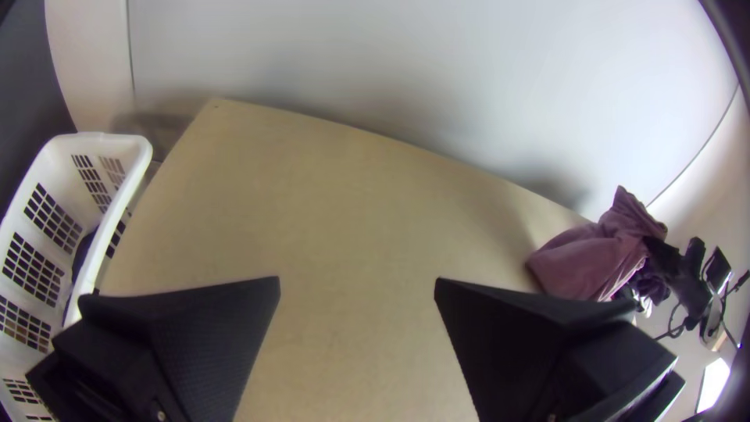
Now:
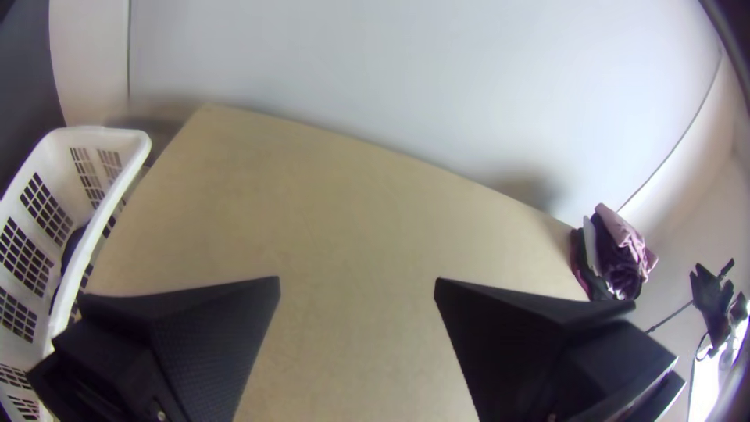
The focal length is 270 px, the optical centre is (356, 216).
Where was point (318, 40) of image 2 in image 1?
[333, 27]
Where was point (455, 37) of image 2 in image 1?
[484, 25]
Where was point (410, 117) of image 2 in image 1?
[435, 110]
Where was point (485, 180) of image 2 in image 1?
[512, 177]
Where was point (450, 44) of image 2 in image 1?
[479, 33]
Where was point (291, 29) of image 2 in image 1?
[303, 15]
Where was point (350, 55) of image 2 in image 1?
[369, 43]
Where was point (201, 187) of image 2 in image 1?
[208, 197]
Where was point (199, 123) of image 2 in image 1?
[205, 122]
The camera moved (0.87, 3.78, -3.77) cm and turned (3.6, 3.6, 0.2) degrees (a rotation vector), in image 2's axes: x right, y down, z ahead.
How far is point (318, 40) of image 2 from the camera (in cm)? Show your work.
Same point in image 1: (333, 27)
Lens distortion: too large to triangulate
Depth by eye ~ 46.0 cm
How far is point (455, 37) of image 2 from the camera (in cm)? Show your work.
Same point in image 1: (484, 25)
Lens distortion: too large to triangulate
Depth by eye ~ 43.0 cm
